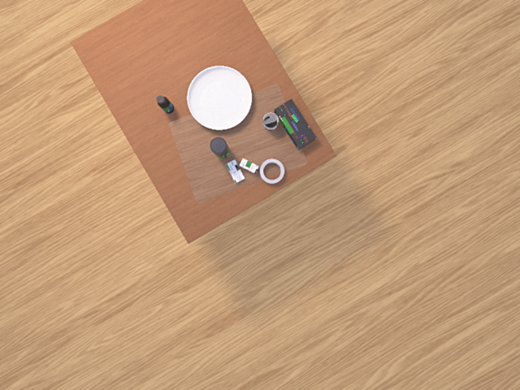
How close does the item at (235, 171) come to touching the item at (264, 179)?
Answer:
7 cm
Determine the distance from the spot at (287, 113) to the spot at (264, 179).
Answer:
29 cm
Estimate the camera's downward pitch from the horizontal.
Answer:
88 degrees
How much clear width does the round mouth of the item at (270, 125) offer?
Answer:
6 cm
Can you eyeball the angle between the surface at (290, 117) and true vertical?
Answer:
90 degrees
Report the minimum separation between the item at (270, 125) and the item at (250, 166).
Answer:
16 cm
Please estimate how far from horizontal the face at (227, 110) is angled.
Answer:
0 degrees
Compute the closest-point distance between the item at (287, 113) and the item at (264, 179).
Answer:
9 cm
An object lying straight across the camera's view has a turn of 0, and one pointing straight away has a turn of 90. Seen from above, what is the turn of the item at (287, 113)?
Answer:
58 degrees
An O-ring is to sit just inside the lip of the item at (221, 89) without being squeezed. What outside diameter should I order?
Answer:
27 cm
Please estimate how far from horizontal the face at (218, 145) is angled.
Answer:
0 degrees
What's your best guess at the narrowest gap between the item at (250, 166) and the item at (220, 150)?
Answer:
6 cm
